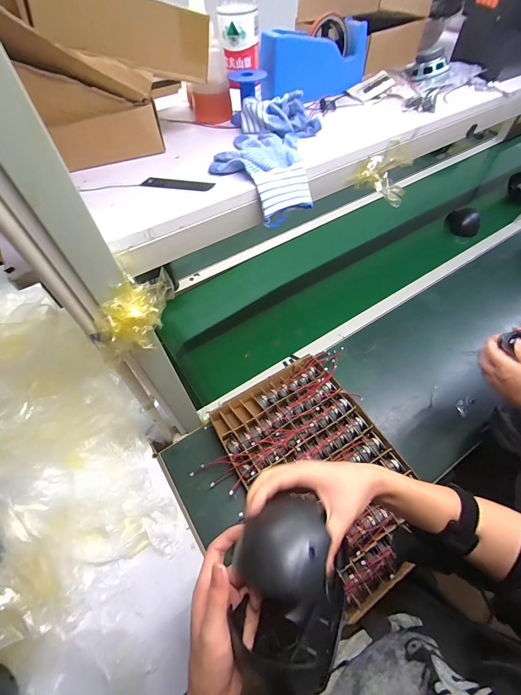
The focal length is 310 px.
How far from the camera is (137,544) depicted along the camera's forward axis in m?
0.589

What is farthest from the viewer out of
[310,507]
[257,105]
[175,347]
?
[175,347]

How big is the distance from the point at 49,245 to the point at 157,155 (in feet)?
0.904

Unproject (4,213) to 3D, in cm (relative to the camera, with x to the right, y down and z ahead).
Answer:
(-20.9, -11.0, 25.1)

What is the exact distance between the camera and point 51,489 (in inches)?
19.62

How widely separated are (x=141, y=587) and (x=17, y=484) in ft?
0.970

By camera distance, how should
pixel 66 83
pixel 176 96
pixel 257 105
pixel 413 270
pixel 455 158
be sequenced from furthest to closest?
1. pixel 455 158
2. pixel 413 270
3. pixel 176 96
4. pixel 257 105
5. pixel 66 83

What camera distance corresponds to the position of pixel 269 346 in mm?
930

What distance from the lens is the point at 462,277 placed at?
1.012 m

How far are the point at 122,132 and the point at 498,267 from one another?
111.7cm

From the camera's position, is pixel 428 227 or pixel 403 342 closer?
pixel 403 342

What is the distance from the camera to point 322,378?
753 millimetres

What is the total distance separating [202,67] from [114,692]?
36.93 inches

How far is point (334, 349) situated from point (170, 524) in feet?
1.883

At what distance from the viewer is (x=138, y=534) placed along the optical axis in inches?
23.37

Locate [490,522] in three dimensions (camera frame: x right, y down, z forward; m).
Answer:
(0.255, 0.195, 0.342)

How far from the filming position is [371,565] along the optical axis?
0.550m

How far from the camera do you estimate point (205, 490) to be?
656 mm

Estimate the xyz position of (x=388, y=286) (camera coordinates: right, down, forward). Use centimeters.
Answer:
(45.5, -21.8, 109.7)

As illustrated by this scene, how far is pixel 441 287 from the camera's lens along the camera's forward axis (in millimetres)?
990

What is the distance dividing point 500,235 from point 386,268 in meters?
0.400

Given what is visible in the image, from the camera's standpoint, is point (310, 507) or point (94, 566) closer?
point (310, 507)

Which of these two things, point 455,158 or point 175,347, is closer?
point 175,347
